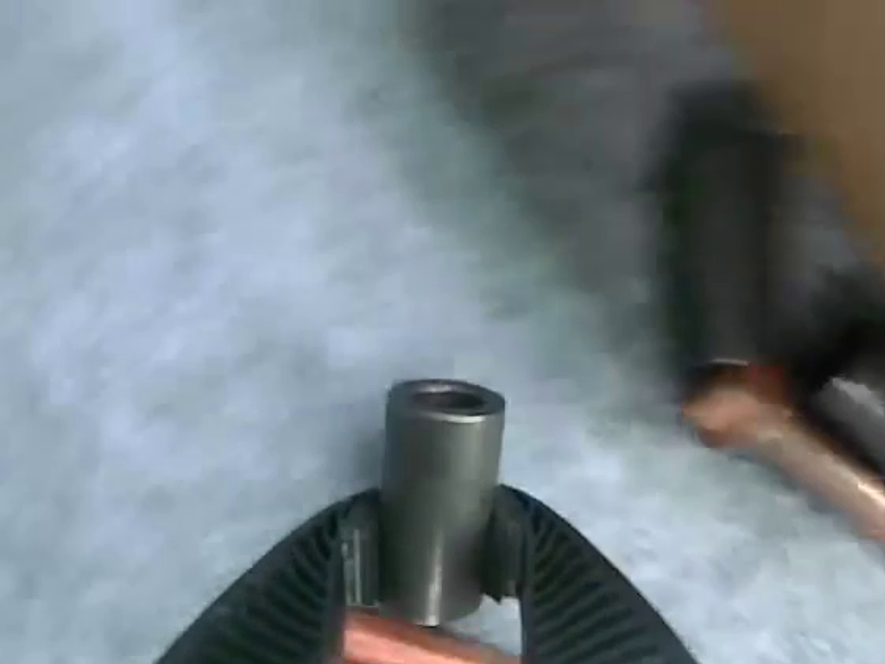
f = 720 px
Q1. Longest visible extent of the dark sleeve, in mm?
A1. 39 mm

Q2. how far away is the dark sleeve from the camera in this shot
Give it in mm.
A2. 108 mm

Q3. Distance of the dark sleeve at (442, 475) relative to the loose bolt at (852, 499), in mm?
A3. 77 mm

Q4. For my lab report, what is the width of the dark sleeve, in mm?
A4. 18 mm

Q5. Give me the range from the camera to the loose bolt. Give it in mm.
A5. 132 mm

